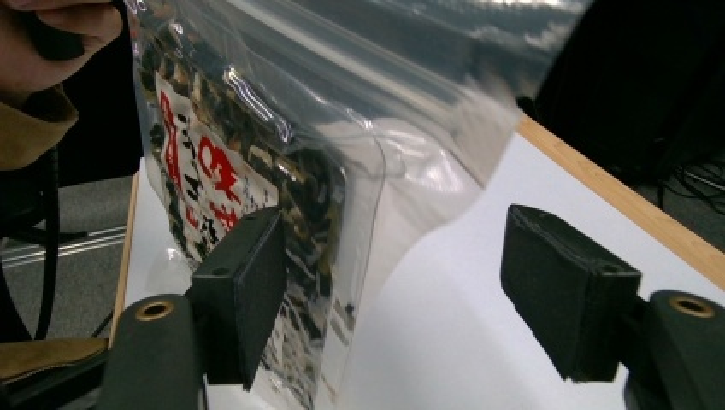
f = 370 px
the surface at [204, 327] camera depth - 69 millimeters
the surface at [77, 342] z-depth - 407 millimeters
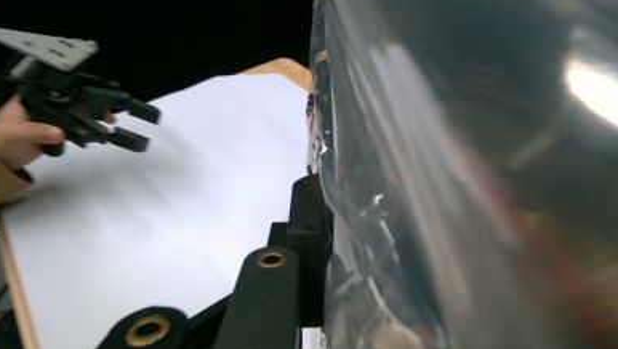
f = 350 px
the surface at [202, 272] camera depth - 402 millimeters
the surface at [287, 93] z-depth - 674 millimeters
